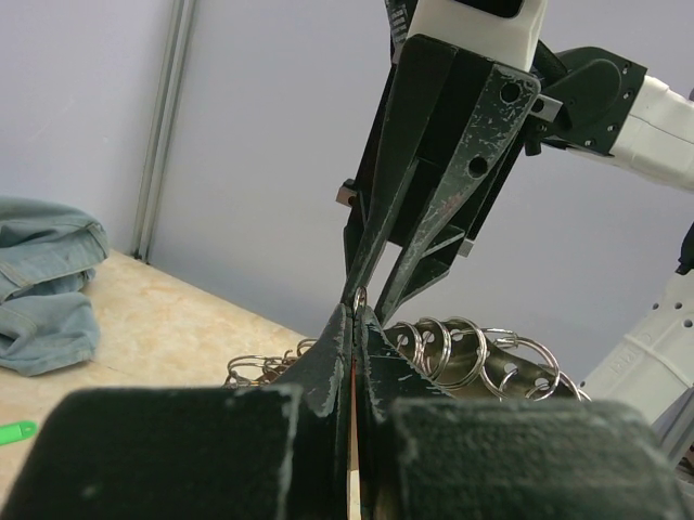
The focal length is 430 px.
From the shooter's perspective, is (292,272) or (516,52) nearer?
(516,52)

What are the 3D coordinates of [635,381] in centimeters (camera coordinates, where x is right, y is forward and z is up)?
(25.5, 37.6, -10.9)

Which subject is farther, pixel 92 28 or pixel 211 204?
pixel 211 204

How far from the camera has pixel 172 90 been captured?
2.566 ft

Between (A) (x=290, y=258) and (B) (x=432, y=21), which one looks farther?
(A) (x=290, y=258)

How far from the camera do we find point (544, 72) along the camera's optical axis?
25.4 cm

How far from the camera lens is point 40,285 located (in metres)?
0.539

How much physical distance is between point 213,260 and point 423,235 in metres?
0.747

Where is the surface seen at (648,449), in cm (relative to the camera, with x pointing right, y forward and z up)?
(2.2, 3.1, -1.4)

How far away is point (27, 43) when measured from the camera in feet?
1.796

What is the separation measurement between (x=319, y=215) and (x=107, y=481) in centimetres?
75.0

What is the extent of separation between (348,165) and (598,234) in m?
0.420

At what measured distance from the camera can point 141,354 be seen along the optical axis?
0.559m

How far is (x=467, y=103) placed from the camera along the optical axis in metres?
0.185

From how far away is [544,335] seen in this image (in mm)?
714

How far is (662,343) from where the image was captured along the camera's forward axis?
1.199ft

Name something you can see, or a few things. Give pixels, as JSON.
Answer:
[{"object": "keyring", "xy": [358, 295]}]

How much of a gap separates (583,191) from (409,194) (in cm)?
56.3
